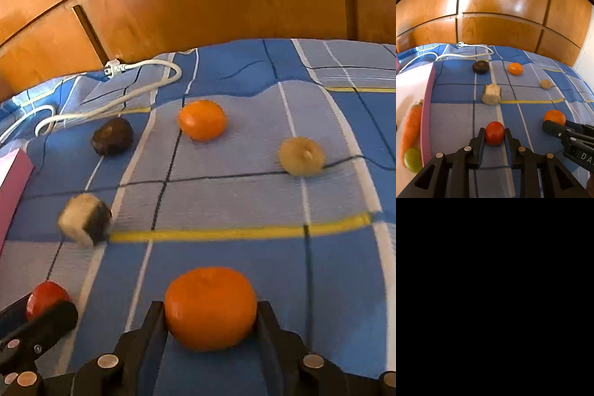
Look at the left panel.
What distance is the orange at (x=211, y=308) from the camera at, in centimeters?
10.0 cm
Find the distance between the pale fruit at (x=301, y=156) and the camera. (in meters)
0.153 m
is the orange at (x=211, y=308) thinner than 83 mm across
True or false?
true
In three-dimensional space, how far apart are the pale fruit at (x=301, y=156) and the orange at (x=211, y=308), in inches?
4.2 in
